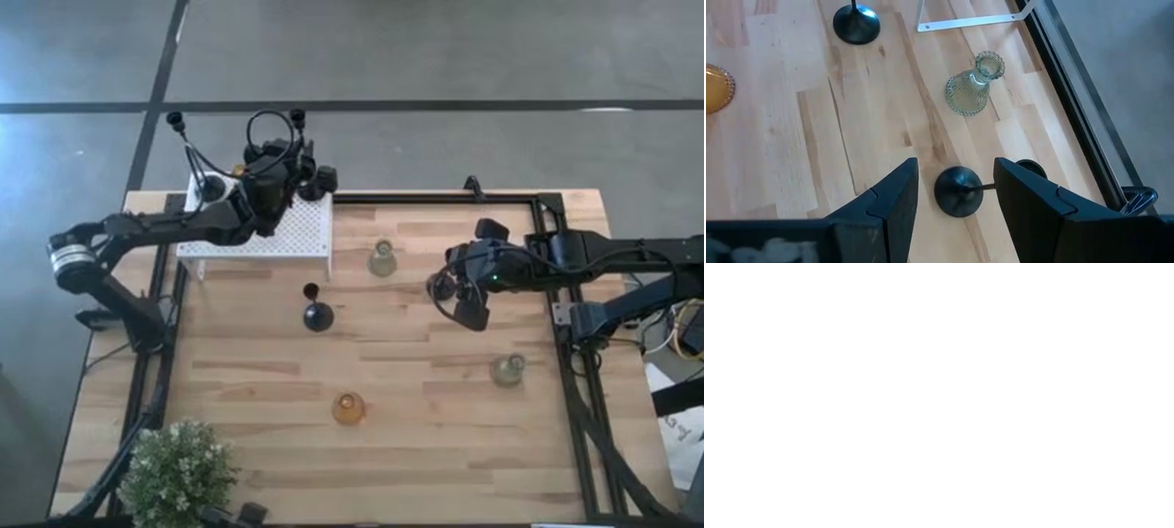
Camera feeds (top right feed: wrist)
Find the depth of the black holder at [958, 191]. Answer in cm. 31.1cm
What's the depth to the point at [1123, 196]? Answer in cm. 36.9cm
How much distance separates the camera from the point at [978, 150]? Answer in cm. 35.3cm
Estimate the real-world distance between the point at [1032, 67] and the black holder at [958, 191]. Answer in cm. 26.2cm
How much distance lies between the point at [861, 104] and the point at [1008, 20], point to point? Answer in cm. 30.9cm
